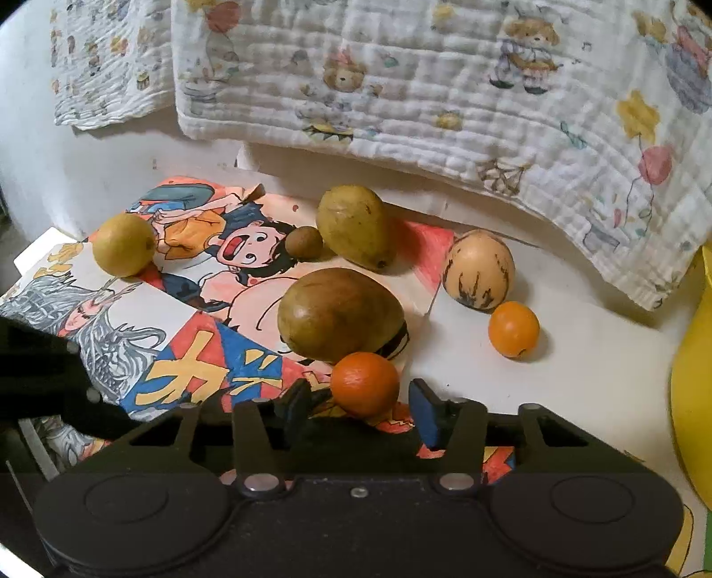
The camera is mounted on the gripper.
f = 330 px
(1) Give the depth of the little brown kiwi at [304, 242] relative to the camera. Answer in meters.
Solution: The estimated depth of the little brown kiwi at [304, 242] from the camera is 0.253 meters.
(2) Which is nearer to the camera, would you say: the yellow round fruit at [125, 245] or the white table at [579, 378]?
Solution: Looking at the yellow round fruit at [125, 245] and the white table at [579, 378], what sits nearer the lens is the white table.
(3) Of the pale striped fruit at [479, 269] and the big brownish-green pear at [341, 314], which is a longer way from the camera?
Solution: From the camera's viewpoint, the farther of the pale striped fruit at [479, 269] and the big brownish-green pear at [341, 314] is the pale striped fruit.
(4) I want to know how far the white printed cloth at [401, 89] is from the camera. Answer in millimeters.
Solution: The camera is separated from the white printed cloth at [401, 89] by 184 millimeters.
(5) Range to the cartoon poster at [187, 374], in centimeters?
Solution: Relative to the camera, the cartoon poster at [187, 374] sits at a depth of 17.7 centimeters.
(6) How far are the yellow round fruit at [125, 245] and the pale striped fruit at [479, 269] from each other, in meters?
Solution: The real-world distance between the yellow round fruit at [125, 245] and the pale striped fruit at [479, 269] is approximately 0.267 meters.
